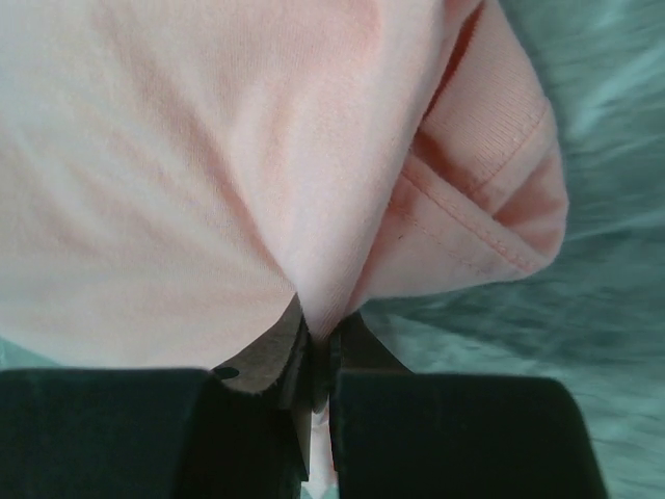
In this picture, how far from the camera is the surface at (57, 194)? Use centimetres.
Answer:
18.2 centimetres
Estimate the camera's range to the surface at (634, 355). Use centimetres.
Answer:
11.8 centimetres
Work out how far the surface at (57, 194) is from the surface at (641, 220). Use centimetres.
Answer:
21.9 centimetres
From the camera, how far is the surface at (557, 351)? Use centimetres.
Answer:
12.8 centimetres
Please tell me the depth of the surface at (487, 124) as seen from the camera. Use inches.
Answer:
3.9 inches
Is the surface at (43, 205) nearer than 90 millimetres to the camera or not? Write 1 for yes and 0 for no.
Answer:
0
